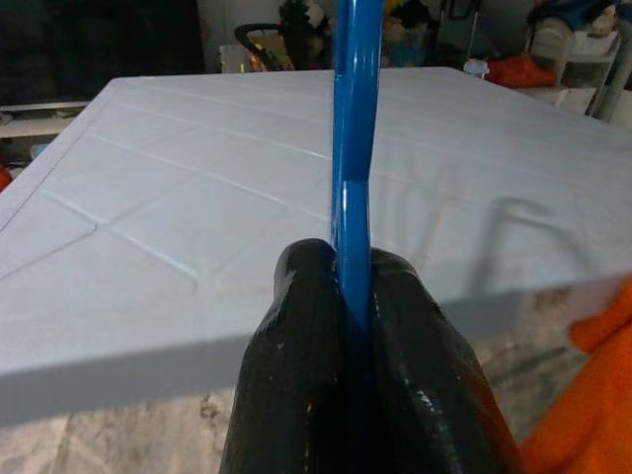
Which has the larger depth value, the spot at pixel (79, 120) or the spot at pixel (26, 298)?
The spot at pixel (79, 120).
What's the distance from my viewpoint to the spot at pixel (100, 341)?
20.9cm.
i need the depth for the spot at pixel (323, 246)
9.1cm.
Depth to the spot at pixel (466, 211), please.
34.0cm.
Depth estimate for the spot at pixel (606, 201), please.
37.1cm.
